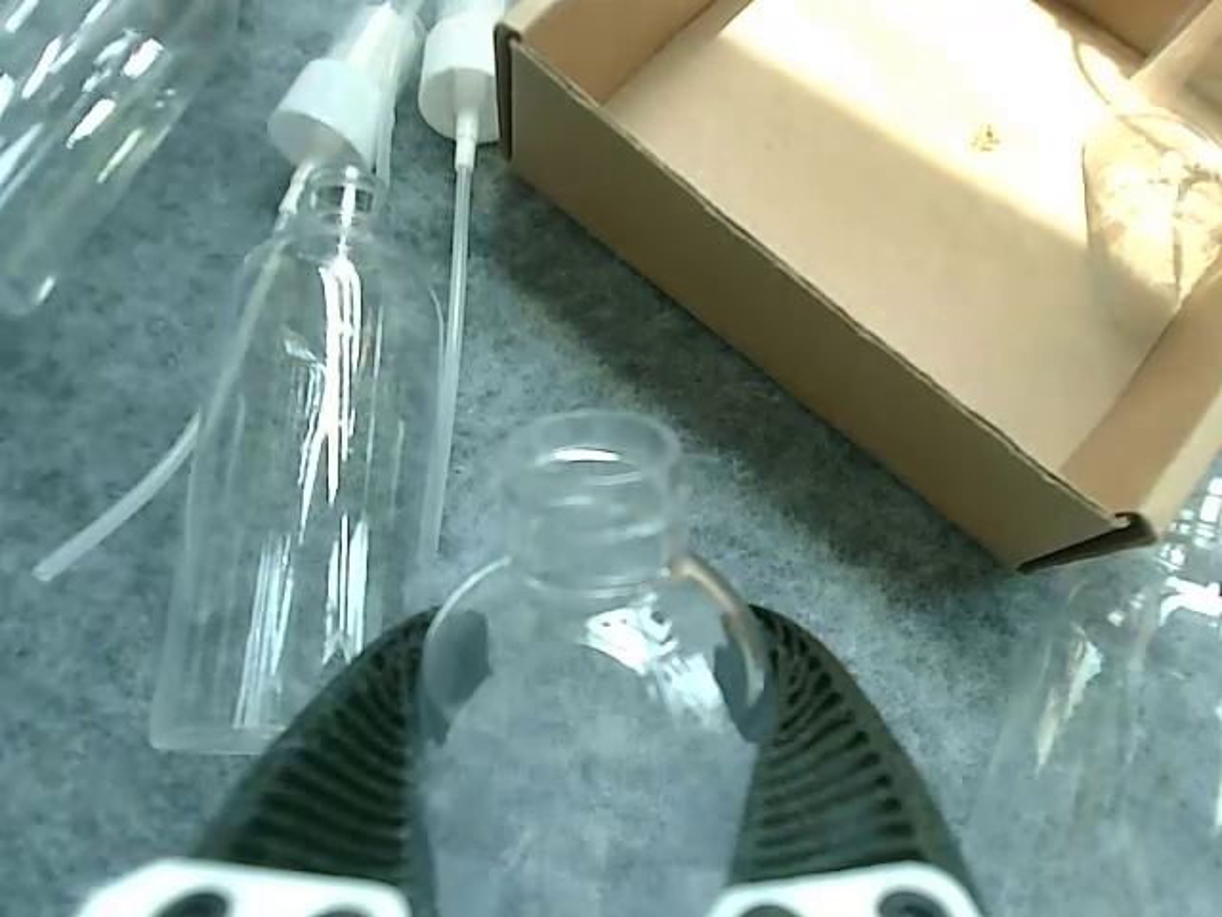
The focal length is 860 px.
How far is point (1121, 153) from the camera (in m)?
0.223
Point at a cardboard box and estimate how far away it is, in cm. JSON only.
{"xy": [846, 180], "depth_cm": 21.3}
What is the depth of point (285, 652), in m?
0.164
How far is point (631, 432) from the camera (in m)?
0.186
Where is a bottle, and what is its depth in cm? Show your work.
Location: (316, 421)
Opposite edges: (197, 447), (423, 485)
Apparent size = √((423 - 197)² + (485 - 447)²) = 229 px
Real size ≈ 4.5 cm
Distance = focal length · real size / apparent size = 860 · 4.5 / 229 = 16.9 cm
